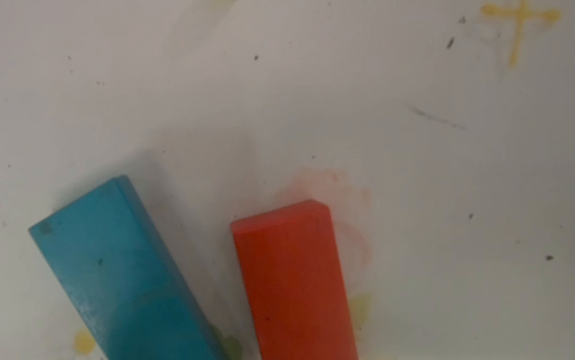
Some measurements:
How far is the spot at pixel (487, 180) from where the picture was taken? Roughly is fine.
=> 0.14 metres
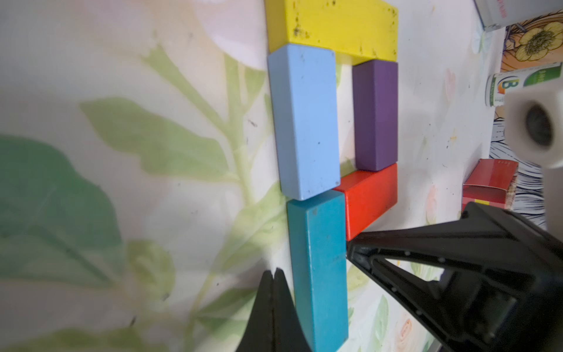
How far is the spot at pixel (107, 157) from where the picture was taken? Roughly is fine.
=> 0.06 metres
